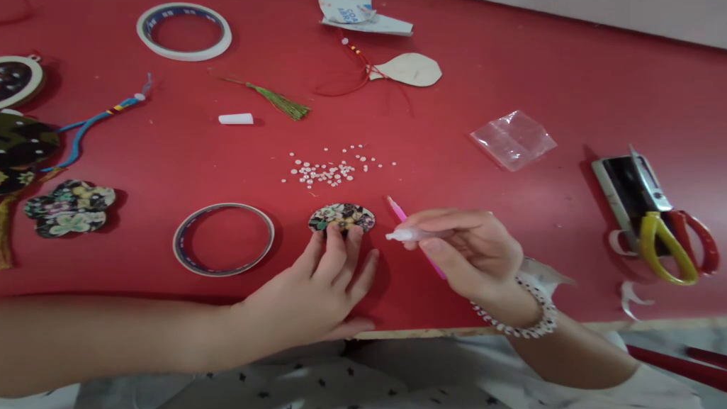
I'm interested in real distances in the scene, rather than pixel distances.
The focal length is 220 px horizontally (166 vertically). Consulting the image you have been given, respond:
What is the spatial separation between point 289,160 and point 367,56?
0.669 ft

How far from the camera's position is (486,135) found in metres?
0.298

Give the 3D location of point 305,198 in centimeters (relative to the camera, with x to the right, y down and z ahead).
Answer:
(-6.0, -0.8, 22.4)

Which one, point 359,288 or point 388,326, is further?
point 388,326

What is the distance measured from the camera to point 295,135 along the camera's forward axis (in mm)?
225

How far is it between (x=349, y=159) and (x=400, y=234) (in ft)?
0.429

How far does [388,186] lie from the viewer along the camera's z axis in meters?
0.252

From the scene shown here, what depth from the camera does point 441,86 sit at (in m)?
0.290

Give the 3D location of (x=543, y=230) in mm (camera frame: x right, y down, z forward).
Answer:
(215, 40, 309)

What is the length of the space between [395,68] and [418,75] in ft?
0.107

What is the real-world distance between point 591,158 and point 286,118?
1.382 feet

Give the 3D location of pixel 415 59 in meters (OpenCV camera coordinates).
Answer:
(0.067, -0.250, 0.278)

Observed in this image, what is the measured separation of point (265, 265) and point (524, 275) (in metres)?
0.278

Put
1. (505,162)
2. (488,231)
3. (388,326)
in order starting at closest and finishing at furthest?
1. (488,231)
2. (388,326)
3. (505,162)

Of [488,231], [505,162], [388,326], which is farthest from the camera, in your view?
[505,162]

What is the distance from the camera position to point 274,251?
21.1 centimetres

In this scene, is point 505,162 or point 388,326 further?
point 505,162

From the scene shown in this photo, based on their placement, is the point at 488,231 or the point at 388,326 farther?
the point at 388,326

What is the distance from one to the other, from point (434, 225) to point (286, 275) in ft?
0.384

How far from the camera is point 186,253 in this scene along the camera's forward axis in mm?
189

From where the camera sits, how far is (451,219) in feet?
0.540

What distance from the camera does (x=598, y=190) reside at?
0.346m

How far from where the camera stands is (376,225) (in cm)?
24.2
